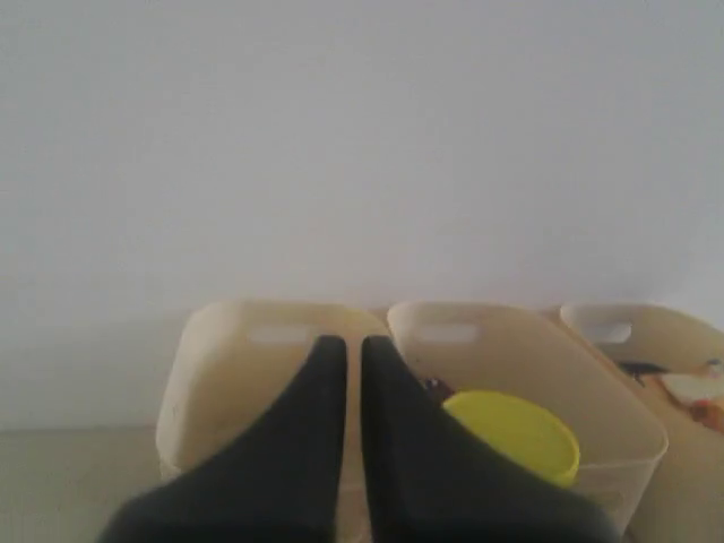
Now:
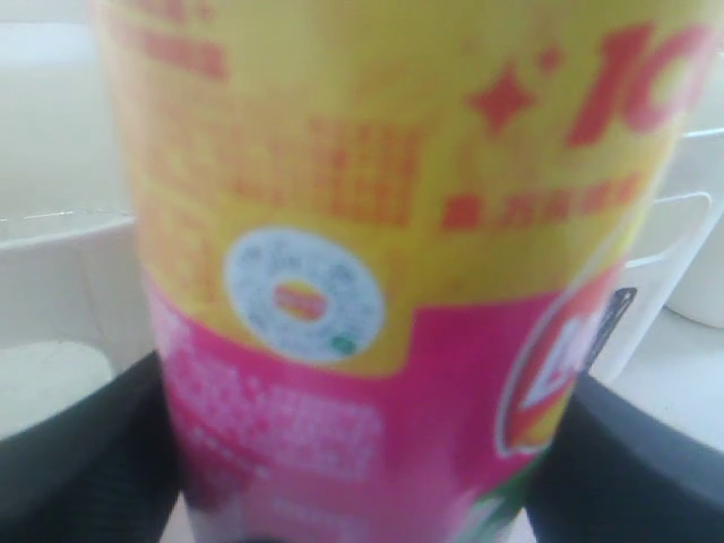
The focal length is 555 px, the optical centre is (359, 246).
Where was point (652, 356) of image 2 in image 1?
out of view
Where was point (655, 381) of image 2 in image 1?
out of view
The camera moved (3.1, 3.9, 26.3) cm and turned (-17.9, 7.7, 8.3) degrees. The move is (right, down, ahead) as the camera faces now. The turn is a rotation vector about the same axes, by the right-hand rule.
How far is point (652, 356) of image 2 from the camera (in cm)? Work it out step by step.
Match in image 1: out of view, so can't triangulate
Depth by eye ≈ 28.8 cm
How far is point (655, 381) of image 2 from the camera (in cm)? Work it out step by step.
Match in image 1: out of view, so can't triangulate
Depth by eye ≈ 27.4 cm
